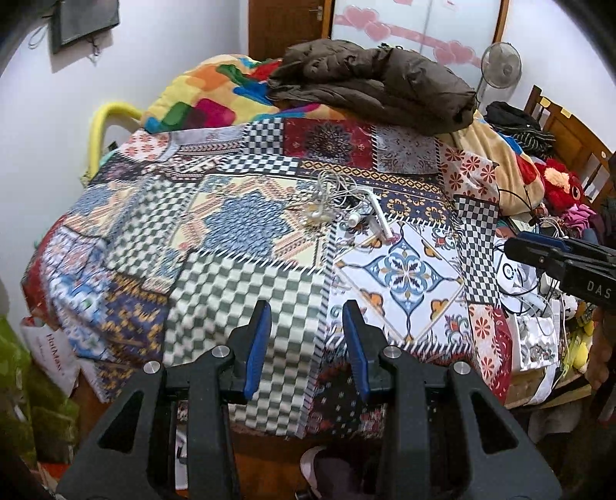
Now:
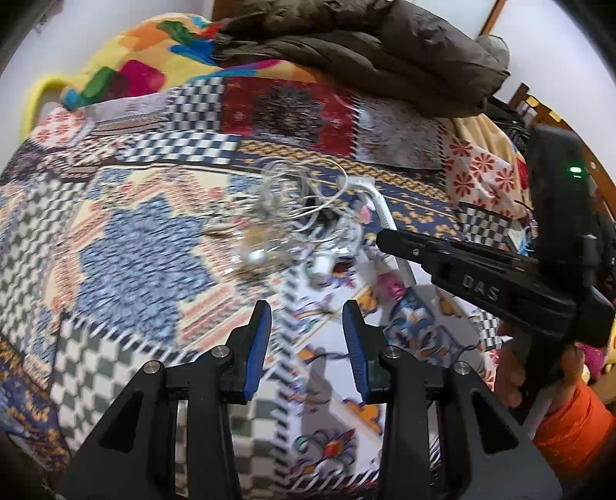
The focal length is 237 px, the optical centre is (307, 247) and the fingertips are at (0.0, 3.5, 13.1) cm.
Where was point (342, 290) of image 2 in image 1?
[361, 236]
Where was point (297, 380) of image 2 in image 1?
[335, 276]
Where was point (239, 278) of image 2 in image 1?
[305, 228]
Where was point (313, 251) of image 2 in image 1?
[344, 217]
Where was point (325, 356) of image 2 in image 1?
[350, 266]
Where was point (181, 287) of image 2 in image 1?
[274, 232]
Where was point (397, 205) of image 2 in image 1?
[398, 195]
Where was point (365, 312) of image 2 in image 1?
[374, 247]
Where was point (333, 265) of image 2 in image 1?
[356, 223]
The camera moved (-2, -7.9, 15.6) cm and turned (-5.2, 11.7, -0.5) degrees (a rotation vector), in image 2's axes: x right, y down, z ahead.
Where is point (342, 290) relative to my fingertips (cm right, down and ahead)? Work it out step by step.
In image 1: (361, 236)
Lens distortion: small
Without the rotation = (361, 236) rotated by (5.2, -11.7, 0.5) degrees = (312, 215)
Parallax in y = 215 - 290 = -75 px
Pixels from centre = 215 - 247 = -32 px
Depth = (focal length × move down - pixels from centre × move ahead) / parallax = (237 × (-7.9) - (-32) × 15.6) / (-75) = (-1872.3 - (-499.2)) / (-75) = -1373.1 / (-75) = 18.3 cm
Right of the camera = (x - centre x) × depth / focal length = (342 - 307) × 18.3 / 237 = 2.7 cm
Down from the camera = (y - centre y) × depth / focal length = (290 - 247) × 18.3 / 237 = 3.3 cm
From the fingertips = (right, down, depth) - fingertips = (2.7, 3.3, 18.3) - (0.0, 3.5, 13.1) = (2.7, -0.2, 5.2) cm
Is that point where the fingertips would close? no
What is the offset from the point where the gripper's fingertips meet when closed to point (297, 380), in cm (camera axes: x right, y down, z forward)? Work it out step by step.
In image 1: (335, 276)
Lens distortion: too large to triangulate
Depth ≈ 13.9 cm
Right of the camera ≈ -0.7 cm
Down from the camera ≈ 8.8 cm
From the fingertips = (right, down, depth) - fingertips = (-0.7, 8.8, 13.9) - (0.0, 3.5, 13.1) = (-0.7, 5.3, 0.8) cm
Is that point where the fingertips would close? no
